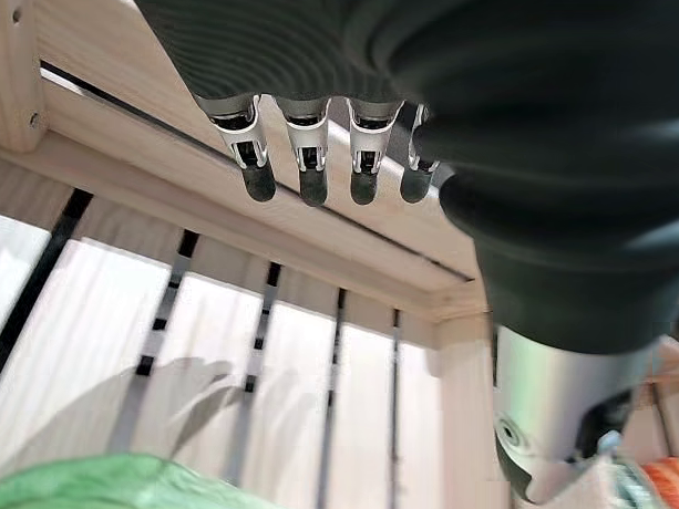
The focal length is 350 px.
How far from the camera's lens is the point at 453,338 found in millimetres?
434

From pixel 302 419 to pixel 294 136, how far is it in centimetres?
26.5

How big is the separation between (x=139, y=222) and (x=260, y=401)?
0.187 meters

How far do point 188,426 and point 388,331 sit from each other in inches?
9.45

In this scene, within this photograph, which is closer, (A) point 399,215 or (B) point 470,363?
(A) point 399,215

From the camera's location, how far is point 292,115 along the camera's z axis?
0.140 m

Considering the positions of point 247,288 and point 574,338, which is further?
point 247,288

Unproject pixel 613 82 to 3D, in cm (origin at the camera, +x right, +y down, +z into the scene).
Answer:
(3.5, -2.2, 4.5)

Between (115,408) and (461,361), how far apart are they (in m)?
0.350

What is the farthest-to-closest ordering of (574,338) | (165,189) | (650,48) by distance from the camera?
(165,189) → (574,338) → (650,48)

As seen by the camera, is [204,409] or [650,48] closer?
[650,48]

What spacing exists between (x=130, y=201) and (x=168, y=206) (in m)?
0.029

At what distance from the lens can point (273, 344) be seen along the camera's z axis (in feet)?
1.076

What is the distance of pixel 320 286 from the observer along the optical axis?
0.389 meters

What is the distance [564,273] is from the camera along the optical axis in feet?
0.197

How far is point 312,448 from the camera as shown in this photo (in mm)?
315

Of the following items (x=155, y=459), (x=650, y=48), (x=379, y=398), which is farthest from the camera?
(x=379, y=398)

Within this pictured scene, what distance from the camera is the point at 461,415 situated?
38.2cm

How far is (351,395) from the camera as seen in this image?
360 mm

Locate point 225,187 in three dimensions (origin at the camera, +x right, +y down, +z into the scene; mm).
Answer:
(-96, -56, 294)

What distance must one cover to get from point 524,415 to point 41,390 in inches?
10.97

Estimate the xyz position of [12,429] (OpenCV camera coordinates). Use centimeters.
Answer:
(-19.7, 10.6, 20.4)

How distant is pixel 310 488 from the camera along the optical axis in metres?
0.302
